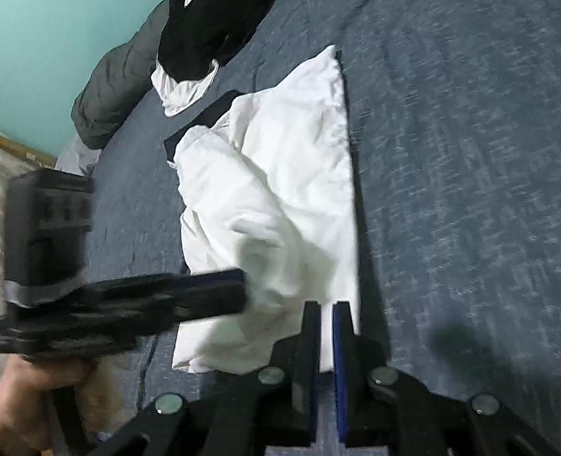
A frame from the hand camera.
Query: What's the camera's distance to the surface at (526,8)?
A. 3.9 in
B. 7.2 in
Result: B.
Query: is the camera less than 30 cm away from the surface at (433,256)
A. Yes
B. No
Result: A.
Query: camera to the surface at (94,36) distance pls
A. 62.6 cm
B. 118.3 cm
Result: B.
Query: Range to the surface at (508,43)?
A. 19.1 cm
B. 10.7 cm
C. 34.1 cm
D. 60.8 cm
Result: A.
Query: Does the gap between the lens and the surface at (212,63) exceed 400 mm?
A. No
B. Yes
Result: B.
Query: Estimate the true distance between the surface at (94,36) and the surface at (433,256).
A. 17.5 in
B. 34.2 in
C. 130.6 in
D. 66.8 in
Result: D.
